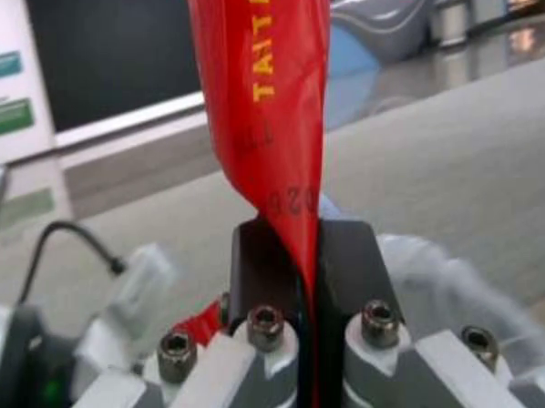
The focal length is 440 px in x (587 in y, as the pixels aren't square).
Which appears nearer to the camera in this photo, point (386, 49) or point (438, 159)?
point (438, 159)

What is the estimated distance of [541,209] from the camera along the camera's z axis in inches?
51.66

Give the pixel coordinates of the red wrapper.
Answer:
(262, 59)

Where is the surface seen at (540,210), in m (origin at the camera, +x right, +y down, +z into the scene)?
(0.786, 0.016, 1.315)

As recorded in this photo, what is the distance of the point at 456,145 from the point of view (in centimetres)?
211.2

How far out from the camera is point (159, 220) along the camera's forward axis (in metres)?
2.09

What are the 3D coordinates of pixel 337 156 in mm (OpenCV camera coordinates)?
(363, -201, 2494)

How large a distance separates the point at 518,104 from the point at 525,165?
1.01 m

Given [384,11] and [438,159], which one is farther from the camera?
[384,11]

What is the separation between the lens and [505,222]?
130.1 centimetres

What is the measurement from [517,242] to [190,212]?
1409 millimetres

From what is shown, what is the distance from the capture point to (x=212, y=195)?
2.31m

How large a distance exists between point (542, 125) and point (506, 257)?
3.860 feet

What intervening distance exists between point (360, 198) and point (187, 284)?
2.550 feet

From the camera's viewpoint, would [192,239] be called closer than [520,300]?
No

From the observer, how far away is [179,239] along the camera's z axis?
1.80m

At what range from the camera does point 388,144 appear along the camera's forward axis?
247.6 cm

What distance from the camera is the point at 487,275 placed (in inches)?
42.30
